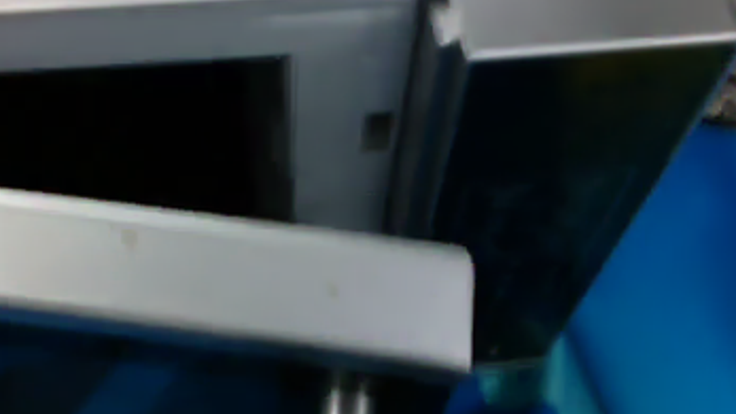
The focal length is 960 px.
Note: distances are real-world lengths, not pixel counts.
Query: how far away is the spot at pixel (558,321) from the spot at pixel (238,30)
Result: 21.6 cm
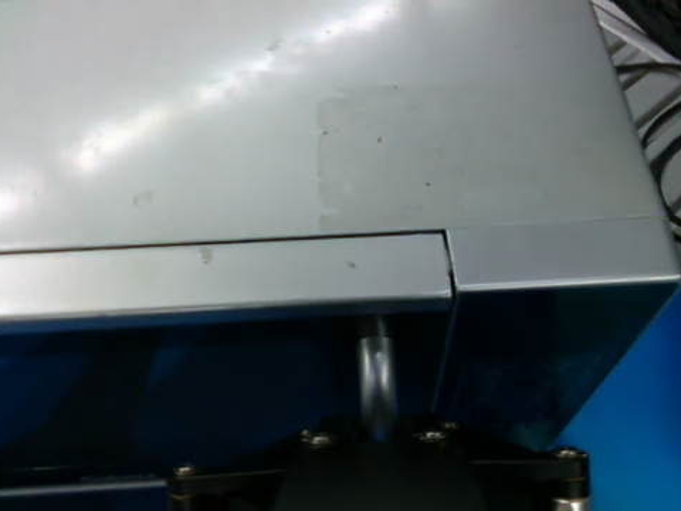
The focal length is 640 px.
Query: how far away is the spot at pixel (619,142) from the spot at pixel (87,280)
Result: 18.5 cm
